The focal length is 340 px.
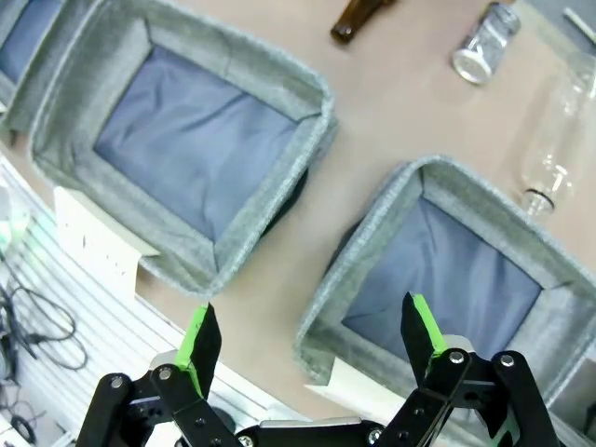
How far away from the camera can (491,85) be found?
0.34m

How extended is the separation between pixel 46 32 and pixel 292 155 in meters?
0.34

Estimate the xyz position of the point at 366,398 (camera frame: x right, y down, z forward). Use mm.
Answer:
(64, 159, 290)

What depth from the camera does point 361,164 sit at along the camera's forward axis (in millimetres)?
360

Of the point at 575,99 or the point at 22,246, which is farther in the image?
the point at 22,246

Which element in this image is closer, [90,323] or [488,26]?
[488,26]

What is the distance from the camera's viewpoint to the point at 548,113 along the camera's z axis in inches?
13.40

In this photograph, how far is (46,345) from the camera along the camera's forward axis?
53.7 cm

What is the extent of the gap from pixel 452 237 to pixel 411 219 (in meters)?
0.05

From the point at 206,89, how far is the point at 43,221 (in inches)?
17.53

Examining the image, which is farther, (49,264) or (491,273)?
(49,264)

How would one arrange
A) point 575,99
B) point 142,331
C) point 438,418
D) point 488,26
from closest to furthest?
point 438,418 → point 488,26 → point 575,99 → point 142,331

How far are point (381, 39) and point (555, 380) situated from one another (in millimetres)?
438

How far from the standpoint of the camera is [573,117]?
338mm

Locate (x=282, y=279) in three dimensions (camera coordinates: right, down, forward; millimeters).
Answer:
(-17, 55, 370)

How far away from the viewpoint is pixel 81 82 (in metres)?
0.31

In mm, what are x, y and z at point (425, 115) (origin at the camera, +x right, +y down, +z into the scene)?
(143, -129, 353)

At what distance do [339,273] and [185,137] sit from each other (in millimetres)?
232

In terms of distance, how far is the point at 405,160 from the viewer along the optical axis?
35.7 centimetres

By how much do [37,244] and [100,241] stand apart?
385 mm

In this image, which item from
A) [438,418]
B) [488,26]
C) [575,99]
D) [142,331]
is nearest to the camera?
[438,418]

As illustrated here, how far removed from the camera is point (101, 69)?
1.059 feet

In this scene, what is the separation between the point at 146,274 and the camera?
37.6 cm
